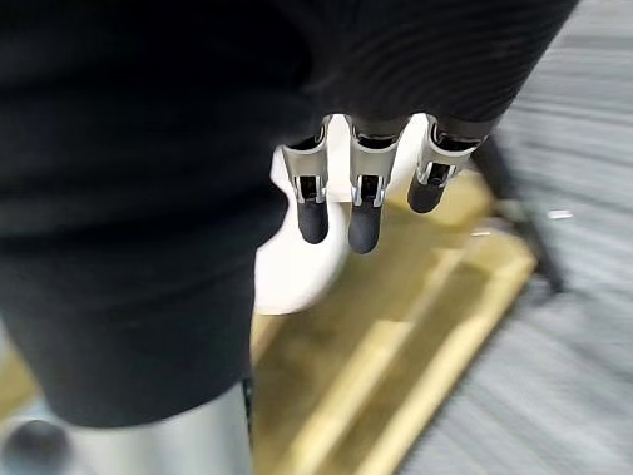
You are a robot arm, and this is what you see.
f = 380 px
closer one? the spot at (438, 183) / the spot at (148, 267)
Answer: The spot at (148, 267).
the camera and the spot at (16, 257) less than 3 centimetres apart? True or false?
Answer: False.
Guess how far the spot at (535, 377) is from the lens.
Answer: 52.8 centimetres.
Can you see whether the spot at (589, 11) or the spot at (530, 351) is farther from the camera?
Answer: The spot at (589, 11).
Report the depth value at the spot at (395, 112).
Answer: 6.9 centimetres.
